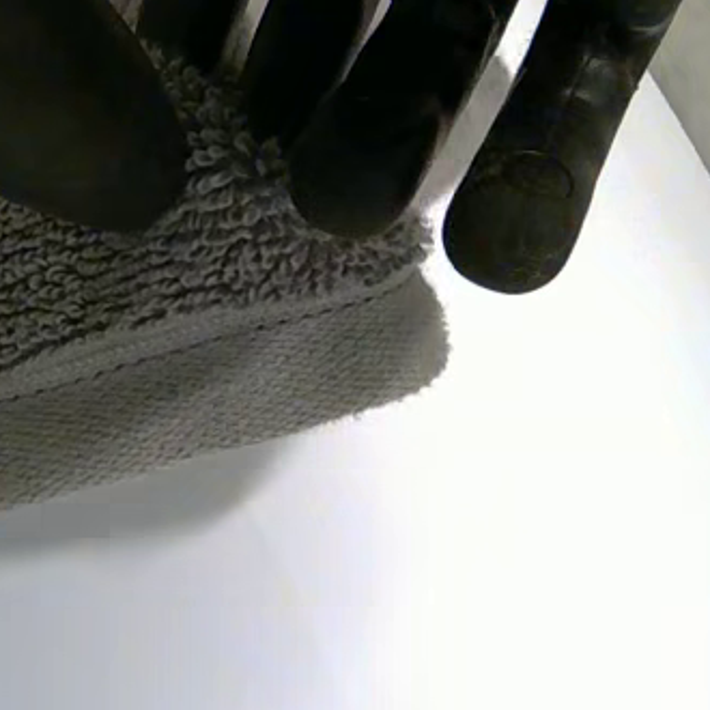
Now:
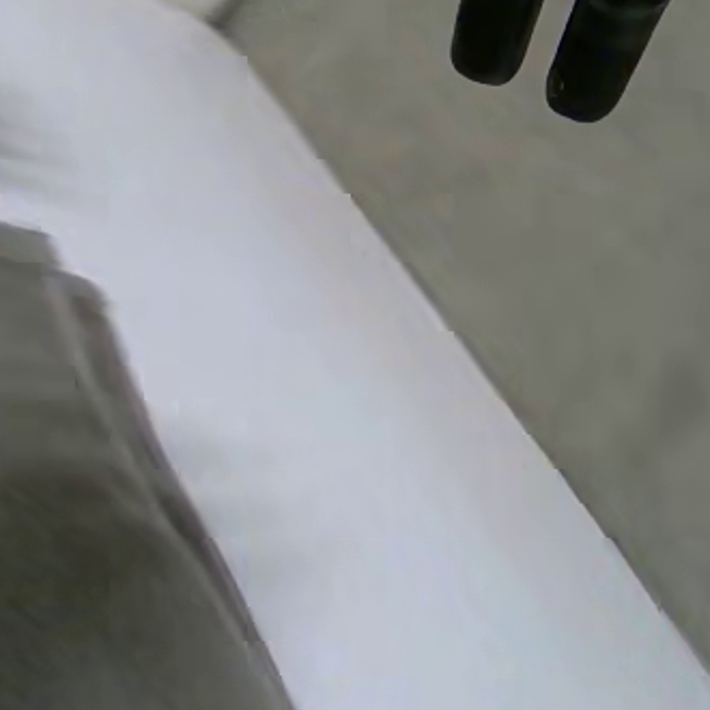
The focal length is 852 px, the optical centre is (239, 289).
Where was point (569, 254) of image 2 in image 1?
out of view
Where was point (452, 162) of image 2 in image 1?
out of view
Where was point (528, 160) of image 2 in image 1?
out of view
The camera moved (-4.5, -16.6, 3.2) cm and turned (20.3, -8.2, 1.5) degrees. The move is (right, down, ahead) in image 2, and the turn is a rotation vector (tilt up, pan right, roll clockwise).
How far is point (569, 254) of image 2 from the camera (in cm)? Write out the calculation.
Same point in image 1: out of view, so can't triangulate
Depth by eye ~ 69.5 cm
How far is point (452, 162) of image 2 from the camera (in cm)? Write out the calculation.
Same point in image 1: out of view, so can't triangulate
Depth by eye ~ 77.2 cm
